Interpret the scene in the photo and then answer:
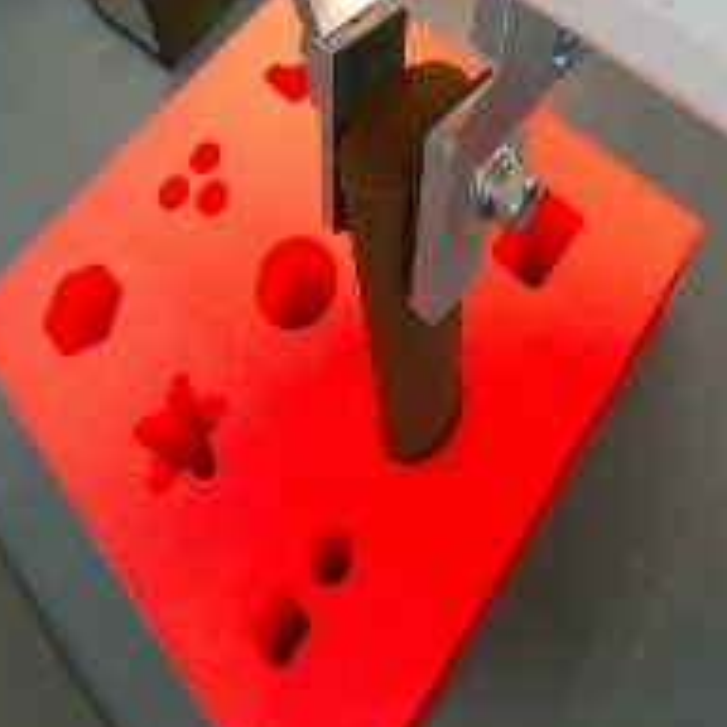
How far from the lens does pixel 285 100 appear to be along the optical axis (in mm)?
288

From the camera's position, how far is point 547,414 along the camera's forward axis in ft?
0.707

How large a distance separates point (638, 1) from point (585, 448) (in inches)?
8.45

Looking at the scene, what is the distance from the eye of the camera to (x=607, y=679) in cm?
22.6

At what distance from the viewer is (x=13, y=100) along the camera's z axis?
0.390 meters

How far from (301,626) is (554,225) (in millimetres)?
166

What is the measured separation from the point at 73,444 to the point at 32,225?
0.540 feet

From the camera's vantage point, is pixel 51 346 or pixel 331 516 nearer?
pixel 331 516

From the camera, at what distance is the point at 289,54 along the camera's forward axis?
29.9 centimetres

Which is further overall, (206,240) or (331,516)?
(206,240)

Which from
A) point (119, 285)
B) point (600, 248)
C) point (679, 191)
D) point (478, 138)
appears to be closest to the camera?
point (478, 138)

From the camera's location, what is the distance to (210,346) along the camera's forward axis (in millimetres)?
242

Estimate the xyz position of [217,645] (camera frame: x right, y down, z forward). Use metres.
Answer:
(-0.049, 0.071, 0.199)

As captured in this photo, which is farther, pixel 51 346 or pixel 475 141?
pixel 51 346

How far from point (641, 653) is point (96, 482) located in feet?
0.707

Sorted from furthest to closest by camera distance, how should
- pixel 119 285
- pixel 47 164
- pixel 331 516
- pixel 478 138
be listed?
pixel 47 164 > pixel 119 285 > pixel 331 516 > pixel 478 138

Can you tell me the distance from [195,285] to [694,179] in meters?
0.252

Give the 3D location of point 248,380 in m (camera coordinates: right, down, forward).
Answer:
(-0.046, 0.005, 0.235)

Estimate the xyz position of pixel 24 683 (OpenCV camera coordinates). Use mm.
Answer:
(-135, 96, 234)

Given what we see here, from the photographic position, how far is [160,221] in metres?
0.269

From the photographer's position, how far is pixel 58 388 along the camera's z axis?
0.243m

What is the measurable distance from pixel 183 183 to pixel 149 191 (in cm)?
1.6

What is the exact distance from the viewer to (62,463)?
0.230 m
